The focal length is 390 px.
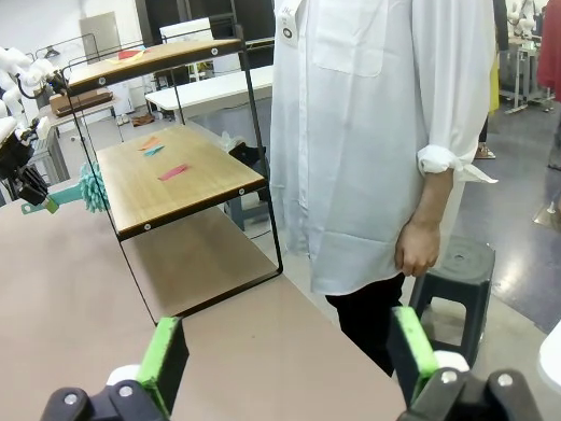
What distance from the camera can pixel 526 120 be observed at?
3305 millimetres

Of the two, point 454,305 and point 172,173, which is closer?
point 172,173

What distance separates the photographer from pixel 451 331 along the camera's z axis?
1.361 metres

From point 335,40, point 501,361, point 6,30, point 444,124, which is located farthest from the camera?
point 6,30

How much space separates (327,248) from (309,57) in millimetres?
357

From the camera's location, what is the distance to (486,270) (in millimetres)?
1141

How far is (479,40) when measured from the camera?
468mm

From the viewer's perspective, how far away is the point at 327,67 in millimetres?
603

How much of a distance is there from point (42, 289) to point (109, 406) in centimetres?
66.2

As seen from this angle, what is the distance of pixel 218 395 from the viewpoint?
404mm

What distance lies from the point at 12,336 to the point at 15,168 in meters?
0.321

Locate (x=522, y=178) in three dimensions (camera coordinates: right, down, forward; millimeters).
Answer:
(1685, -223, 2320)

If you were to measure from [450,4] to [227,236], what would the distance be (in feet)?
1.759

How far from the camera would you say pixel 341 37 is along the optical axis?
1.885ft

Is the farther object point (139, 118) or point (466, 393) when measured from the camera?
point (139, 118)

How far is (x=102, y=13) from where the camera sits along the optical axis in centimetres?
515.9

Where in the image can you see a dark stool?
(448, 265)

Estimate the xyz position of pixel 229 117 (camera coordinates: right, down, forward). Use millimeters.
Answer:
(-389, -715, 2910)
